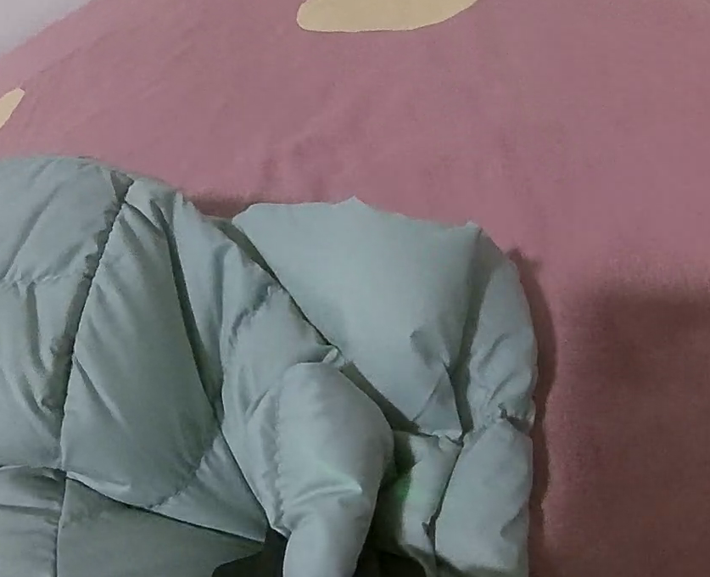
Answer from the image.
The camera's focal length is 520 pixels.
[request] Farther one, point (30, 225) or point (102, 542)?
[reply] Point (30, 225).
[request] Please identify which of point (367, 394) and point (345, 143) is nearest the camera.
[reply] Point (367, 394).
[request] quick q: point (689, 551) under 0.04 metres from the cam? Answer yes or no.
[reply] No.
